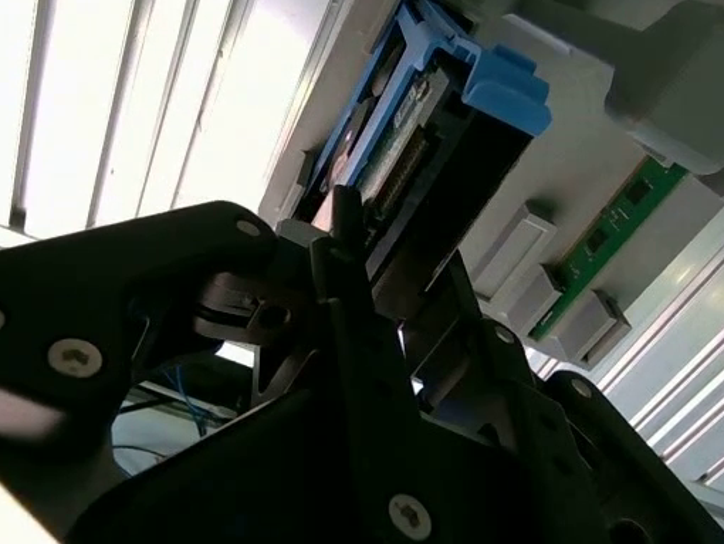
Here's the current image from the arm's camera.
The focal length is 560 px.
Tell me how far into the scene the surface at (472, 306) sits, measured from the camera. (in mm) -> Somewhere near 134 millimetres.
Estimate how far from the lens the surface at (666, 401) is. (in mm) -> The surface at (666, 401) sits about 360 millimetres away.
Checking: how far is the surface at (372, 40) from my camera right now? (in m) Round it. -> The surface at (372, 40) sits about 0.24 metres away.
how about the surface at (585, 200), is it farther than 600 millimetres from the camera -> no
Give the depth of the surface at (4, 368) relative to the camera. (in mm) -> Maybe 63 millimetres.
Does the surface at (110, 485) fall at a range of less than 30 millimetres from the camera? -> no
